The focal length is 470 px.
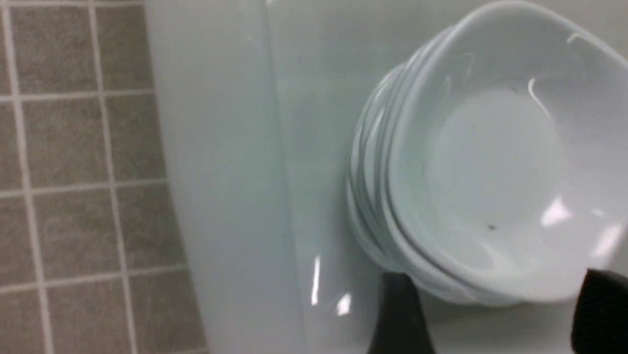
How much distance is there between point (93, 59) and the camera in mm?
234

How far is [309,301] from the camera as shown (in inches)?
9.99

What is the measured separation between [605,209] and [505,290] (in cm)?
6.4

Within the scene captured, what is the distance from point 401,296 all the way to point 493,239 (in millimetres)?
124

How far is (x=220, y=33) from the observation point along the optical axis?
246mm

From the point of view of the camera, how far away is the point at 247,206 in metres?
0.246

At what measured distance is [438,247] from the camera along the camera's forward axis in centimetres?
18.4

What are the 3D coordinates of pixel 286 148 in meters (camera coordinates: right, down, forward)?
(-0.015, -0.016, 0.252)

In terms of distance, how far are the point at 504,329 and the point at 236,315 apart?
0.146m

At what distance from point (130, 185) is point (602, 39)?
0.295 meters

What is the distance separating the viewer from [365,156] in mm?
203

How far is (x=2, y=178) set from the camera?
0.225 meters

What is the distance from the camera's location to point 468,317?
0.888 ft

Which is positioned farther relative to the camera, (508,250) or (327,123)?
(327,123)

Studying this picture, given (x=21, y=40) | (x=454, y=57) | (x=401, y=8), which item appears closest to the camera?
(x=454, y=57)

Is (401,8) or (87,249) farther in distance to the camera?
(401,8)

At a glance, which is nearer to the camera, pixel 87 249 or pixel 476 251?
pixel 476 251

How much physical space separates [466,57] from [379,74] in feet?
0.240

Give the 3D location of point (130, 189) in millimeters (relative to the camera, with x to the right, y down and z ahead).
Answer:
(-91, 6, 237)

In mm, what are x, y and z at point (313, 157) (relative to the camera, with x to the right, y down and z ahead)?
(0, -11, 255)

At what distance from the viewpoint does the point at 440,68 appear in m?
0.188

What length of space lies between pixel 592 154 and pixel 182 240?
0.204m

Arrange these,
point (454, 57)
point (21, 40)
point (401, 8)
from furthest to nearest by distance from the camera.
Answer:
point (401, 8), point (21, 40), point (454, 57)
